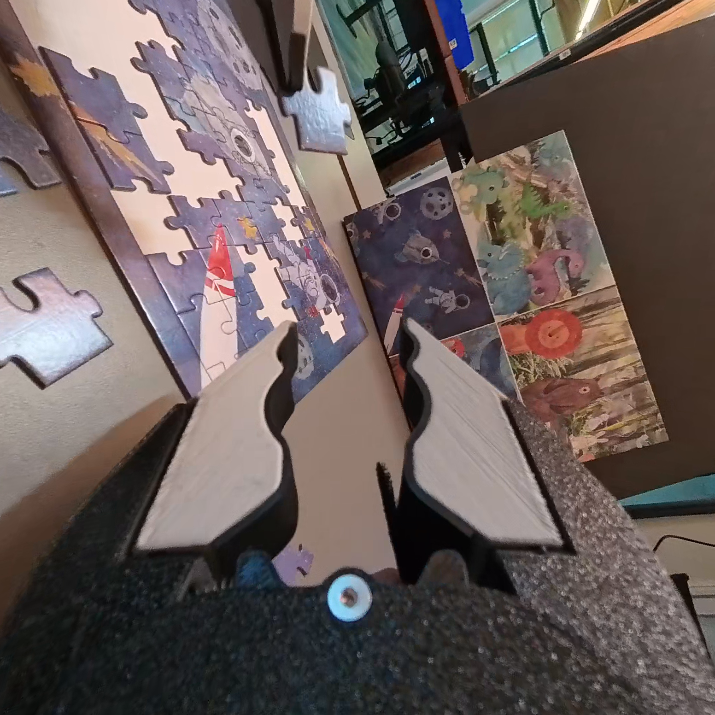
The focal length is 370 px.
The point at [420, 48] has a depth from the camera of 60.9 in.
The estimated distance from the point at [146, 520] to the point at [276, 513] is 0.9 in.
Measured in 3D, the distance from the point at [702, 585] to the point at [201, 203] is 203.8 in.
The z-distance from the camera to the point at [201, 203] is 7.8 in.
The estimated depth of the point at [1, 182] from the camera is 4.6 in.
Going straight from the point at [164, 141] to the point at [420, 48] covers 71.7 in.
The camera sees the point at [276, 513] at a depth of 2.7 in.
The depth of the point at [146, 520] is 2.6 in.
